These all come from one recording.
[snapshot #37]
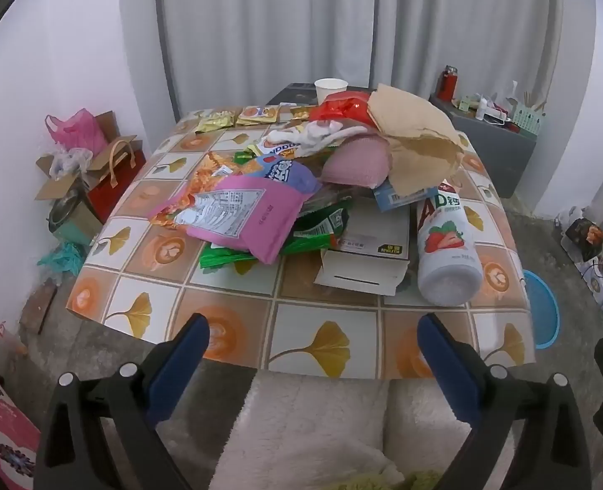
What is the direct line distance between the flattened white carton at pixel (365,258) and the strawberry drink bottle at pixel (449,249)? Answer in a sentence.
distance from the flattened white carton at pixel (365,258) to the strawberry drink bottle at pixel (449,249) is roughly 7.9 cm
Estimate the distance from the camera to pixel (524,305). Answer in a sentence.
The camera is separated from pixel (524,305) by 21.5 cm.
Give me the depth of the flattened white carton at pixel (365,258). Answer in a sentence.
The estimated depth of the flattened white carton at pixel (365,258) from the camera is 23.7 cm.
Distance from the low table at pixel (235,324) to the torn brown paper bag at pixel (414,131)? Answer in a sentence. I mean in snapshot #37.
From the torn brown paper bag at pixel (414,131) to the low table at pixel (235,324) it is 25.8 cm.
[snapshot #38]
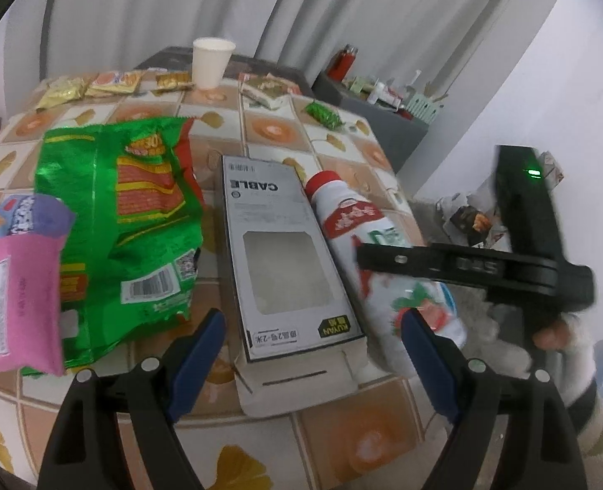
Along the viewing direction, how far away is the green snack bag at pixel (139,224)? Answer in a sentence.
Seen from the camera, the green snack bag at pixel (139,224) lies at a depth of 17.0 cm.
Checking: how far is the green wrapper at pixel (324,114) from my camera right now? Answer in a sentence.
From the lens, the green wrapper at pixel (324,114) is about 39.2 cm away.
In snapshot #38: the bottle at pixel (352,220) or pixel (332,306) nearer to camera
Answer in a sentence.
In the comparison between the bottle at pixel (352,220) and pixel (332,306), the closer to the camera is pixel (332,306).
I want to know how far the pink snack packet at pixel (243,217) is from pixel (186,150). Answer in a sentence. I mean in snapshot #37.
The distance of the pink snack packet at pixel (243,217) from pixel (186,150) is about 33.7 cm.
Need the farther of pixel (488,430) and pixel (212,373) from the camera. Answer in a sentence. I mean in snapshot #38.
Between pixel (488,430) and pixel (212,373), the greater distance from the camera belongs to pixel (212,373).
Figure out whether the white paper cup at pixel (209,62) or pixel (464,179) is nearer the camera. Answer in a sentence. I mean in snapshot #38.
Between the white paper cup at pixel (209,62) and pixel (464,179), the nearer to the camera turns out to be the white paper cup at pixel (209,62).
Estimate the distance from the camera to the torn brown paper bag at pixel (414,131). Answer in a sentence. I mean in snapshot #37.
The distance from the camera to the torn brown paper bag at pixel (414,131) is 22.5 cm.
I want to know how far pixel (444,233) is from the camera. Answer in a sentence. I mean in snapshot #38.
The distance from the camera to pixel (444,233) is 132.4 cm.
